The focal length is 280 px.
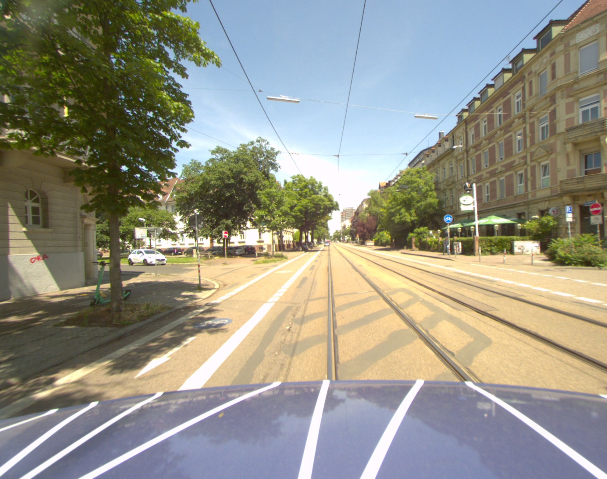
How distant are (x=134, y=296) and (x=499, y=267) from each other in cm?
1726

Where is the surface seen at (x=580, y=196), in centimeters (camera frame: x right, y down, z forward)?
(1905, -292, 1740)

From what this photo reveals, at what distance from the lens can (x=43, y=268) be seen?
32.0 feet

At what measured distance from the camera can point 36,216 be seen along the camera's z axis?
9.91 m

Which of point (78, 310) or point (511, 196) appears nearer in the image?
point (78, 310)

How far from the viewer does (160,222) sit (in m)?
34.1

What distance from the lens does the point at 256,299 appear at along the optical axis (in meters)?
8.68

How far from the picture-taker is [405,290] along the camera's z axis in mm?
8742

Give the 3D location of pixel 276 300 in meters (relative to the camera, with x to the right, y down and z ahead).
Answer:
(-0.72, 1.81, 8.25)

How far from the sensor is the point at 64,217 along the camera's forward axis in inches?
415

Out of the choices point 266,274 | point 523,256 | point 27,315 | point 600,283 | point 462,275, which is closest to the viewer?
point 27,315

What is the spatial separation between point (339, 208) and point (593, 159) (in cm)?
3052

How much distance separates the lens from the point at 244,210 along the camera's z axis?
31.6 metres

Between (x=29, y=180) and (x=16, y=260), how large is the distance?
2490mm

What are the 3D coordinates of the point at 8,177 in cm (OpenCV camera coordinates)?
(-848, -181, 889)

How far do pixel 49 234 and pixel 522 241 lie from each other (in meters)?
26.2

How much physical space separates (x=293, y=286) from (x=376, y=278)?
11.9 feet

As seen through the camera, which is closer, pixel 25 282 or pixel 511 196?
pixel 25 282

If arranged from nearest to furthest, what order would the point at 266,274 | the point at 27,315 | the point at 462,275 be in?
1. the point at 27,315
2. the point at 462,275
3. the point at 266,274

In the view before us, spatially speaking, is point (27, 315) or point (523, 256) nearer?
point (27, 315)

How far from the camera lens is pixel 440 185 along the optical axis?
40.2 m

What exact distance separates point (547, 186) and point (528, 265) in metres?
10.6

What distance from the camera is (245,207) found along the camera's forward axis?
30.2m
